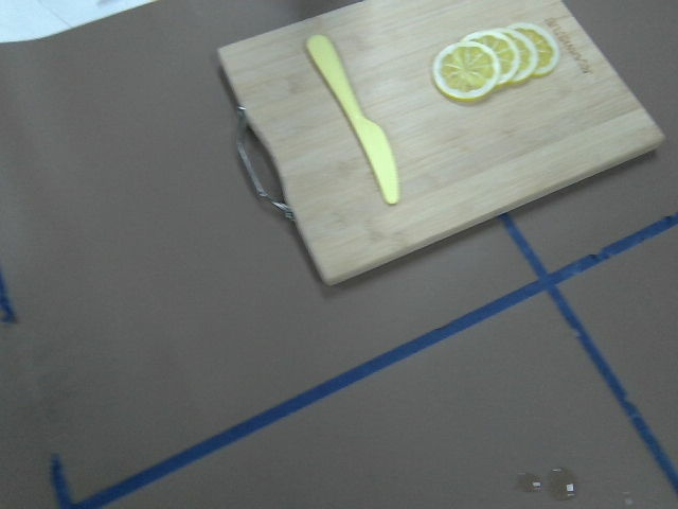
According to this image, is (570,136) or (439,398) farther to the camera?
(570,136)

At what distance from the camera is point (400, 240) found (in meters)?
0.404

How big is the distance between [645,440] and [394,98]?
1.114 feet

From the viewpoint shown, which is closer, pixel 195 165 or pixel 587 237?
pixel 587 237

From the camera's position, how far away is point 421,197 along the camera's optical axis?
1.357 ft

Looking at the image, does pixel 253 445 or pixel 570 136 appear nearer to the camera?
pixel 253 445

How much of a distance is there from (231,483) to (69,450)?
12.5 cm

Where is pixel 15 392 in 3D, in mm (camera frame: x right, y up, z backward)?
(-255, -107, -386)

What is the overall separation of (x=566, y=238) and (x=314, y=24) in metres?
0.304

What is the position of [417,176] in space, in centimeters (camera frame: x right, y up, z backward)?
(6.7, 6.9, -41.9)

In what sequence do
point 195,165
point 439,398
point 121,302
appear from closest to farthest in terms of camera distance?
point 439,398 < point 121,302 < point 195,165

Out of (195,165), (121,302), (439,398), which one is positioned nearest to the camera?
(439,398)

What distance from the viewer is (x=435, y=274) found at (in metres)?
0.414

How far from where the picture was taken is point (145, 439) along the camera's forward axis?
37.8 cm

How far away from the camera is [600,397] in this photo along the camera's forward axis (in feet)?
1.227

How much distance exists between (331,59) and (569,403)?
0.356m

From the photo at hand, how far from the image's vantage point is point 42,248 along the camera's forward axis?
0.434 metres

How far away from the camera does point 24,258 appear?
0.430 m

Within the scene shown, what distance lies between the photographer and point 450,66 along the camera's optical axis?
451mm

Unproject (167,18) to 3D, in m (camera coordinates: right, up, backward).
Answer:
(-0.177, 0.246, -0.506)

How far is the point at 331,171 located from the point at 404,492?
0.263 metres

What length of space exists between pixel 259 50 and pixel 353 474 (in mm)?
386

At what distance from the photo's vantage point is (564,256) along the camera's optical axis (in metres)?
0.407
